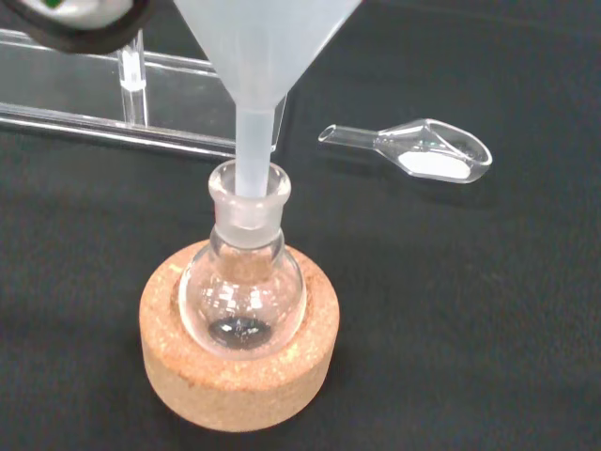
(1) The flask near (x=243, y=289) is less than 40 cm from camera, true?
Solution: yes
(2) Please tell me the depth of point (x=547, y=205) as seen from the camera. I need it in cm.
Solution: roughly 35.2 cm
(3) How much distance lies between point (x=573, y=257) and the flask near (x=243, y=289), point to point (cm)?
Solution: roughly 20.5 cm
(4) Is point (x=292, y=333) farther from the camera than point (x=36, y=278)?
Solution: no
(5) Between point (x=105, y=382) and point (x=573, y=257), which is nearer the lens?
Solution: point (x=105, y=382)
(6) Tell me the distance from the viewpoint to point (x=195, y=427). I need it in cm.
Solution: roughly 21.8 cm
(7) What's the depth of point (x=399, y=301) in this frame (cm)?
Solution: roughly 27.9 cm
